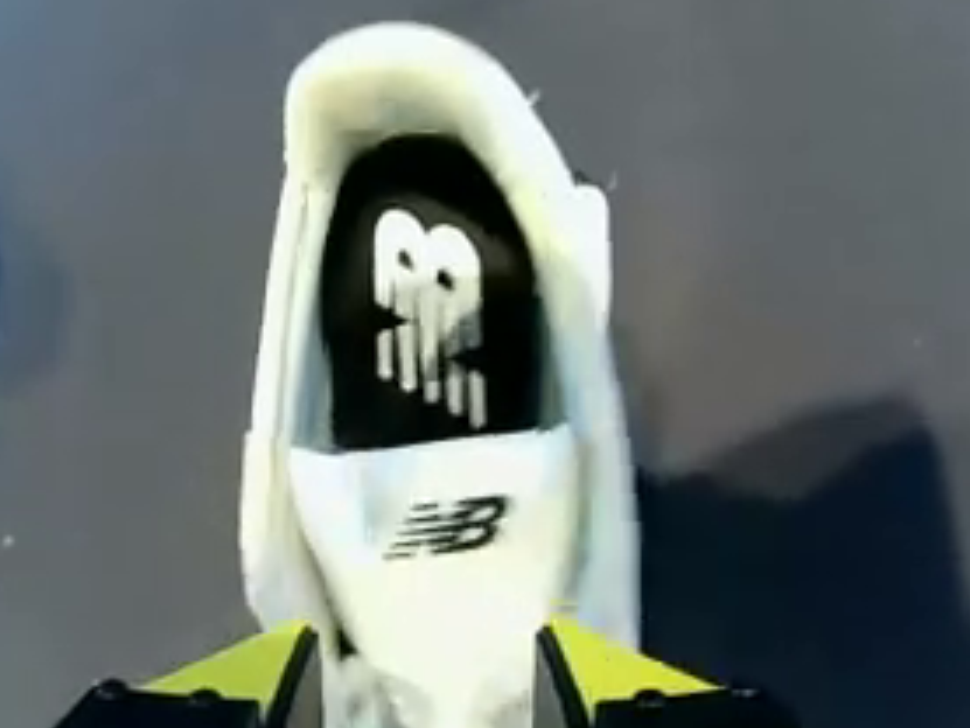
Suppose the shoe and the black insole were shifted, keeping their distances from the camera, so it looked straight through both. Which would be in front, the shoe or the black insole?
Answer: the shoe
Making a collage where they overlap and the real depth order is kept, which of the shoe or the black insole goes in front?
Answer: the shoe
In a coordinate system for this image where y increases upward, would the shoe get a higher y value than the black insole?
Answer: no
